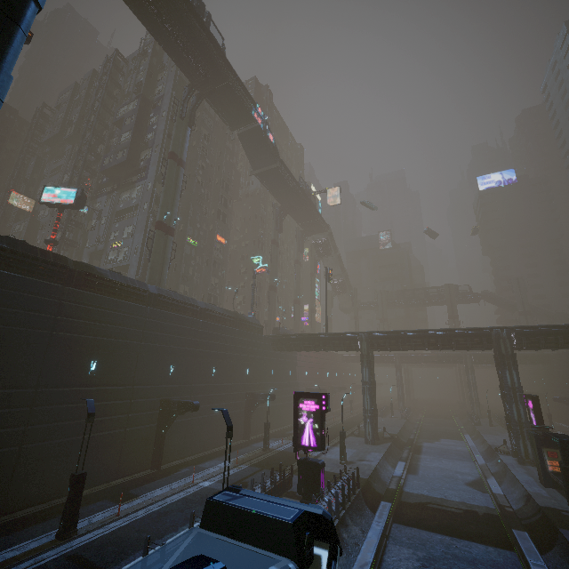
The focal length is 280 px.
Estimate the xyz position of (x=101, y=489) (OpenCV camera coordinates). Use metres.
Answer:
(-11.30, 12.67, 17.59)

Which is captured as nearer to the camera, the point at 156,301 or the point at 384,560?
the point at 384,560

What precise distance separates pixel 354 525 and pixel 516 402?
23457 millimetres

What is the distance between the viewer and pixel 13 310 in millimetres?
15281

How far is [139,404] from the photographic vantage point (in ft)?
69.2

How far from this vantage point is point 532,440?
70.4 feet

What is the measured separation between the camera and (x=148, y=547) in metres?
10.4

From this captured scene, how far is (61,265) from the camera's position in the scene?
1794 cm

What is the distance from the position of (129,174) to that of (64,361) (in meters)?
32.2

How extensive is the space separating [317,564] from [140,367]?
791 inches

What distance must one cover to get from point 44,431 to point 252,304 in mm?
25537

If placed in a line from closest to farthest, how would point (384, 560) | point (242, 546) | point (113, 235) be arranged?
point (242, 546) < point (384, 560) < point (113, 235)

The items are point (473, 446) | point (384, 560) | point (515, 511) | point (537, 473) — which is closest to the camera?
point (384, 560)

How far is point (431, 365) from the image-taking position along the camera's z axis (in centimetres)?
7769

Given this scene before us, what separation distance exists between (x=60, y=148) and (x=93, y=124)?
1809cm

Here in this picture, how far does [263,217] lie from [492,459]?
52955mm

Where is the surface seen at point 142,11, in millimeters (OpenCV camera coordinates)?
(-14135, -27252, 28359)

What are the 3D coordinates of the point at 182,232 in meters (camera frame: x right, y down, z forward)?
(-14.55, -7.43, 40.66)

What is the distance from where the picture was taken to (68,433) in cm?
1692

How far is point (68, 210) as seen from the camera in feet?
131

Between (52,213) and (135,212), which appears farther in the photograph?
(52,213)

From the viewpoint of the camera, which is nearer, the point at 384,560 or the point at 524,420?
the point at 384,560

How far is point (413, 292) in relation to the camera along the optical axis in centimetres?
7775
